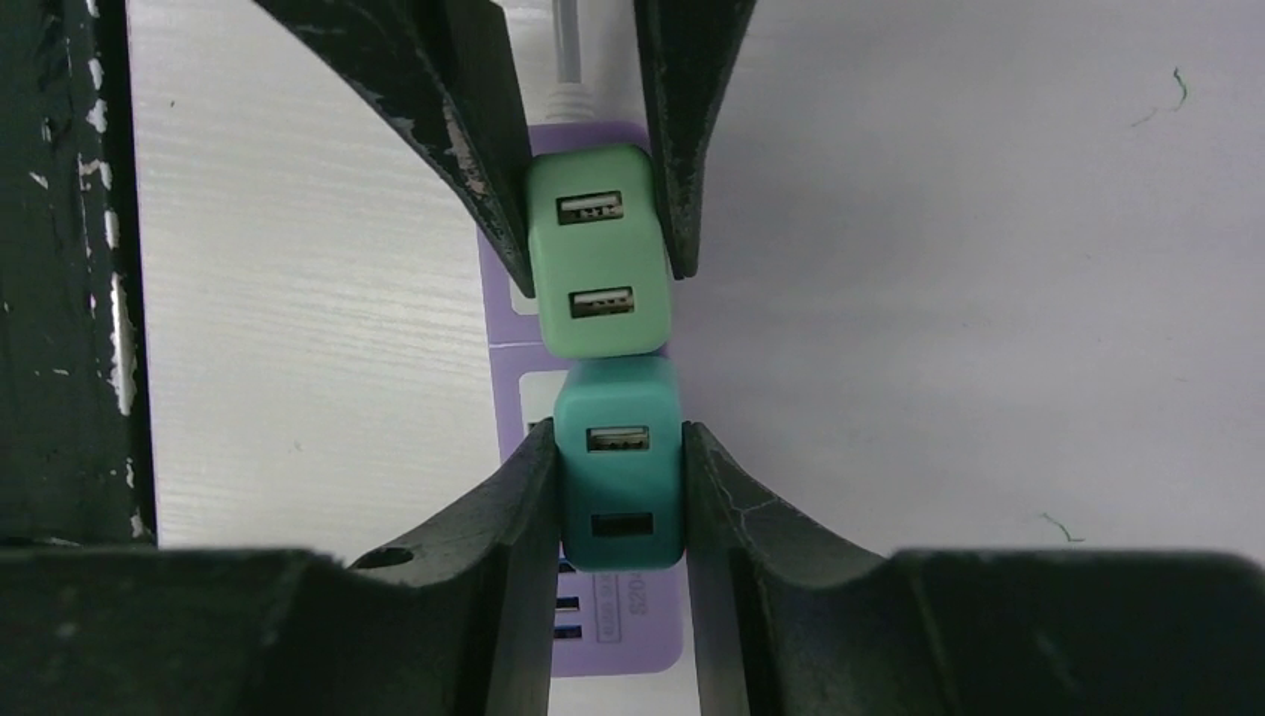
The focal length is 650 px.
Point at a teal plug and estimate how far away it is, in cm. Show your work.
Pixel: (594, 231)
Endpoints: (584, 150), (612, 355)
Apparent size = sqrt((612 - 584)^2 + (355 - 150)^2) = 207 px
Actual size ≈ 3.9 cm
Depth = focal length * actual size / apparent size = 650 * 3.9 / 207 = 12.2 cm
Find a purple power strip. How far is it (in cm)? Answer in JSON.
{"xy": [621, 610], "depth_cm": 18.8}
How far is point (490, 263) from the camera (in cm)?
17.0
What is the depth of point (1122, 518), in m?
0.207
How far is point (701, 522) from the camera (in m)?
0.089
